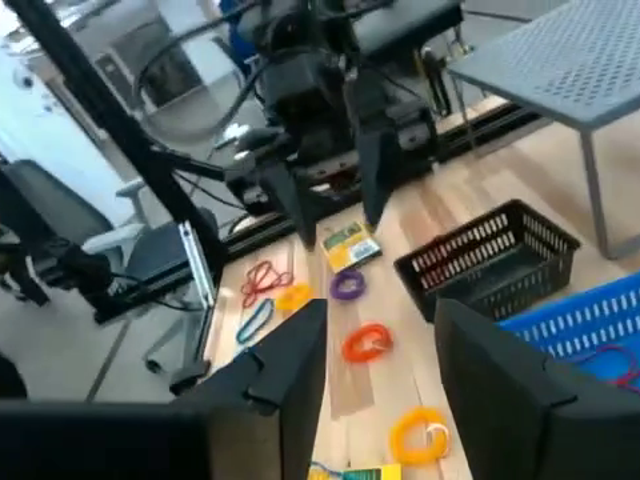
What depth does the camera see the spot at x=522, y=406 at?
I'd say 6 centimeters.

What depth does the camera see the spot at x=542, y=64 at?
I'd say 47 centimeters.

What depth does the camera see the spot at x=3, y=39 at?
I'd say 376 centimeters.

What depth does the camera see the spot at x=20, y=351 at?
I'd say 311 centimeters.

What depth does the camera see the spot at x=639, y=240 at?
I'd say 41 centimeters.

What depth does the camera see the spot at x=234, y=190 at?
I'd say 38 centimeters.

